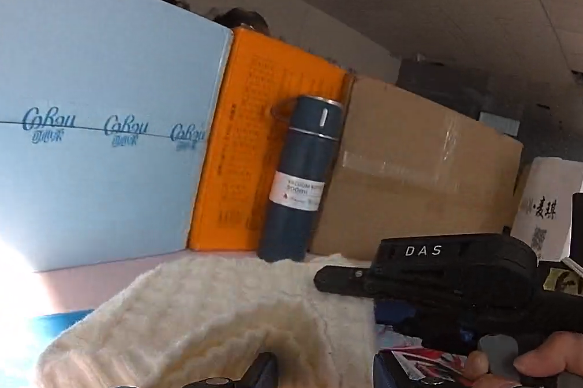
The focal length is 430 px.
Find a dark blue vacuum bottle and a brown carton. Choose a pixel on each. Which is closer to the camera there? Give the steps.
Dark blue vacuum bottle: at (317, 119), depth: about 50.6 cm
Brown carton: at (416, 168), depth: about 67.3 cm
Comparison: 50.6 < 67.3
Closer to the camera: dark blue vacuum bottle
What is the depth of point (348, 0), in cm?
421.4
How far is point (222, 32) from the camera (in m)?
0.432
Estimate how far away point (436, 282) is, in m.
0.212
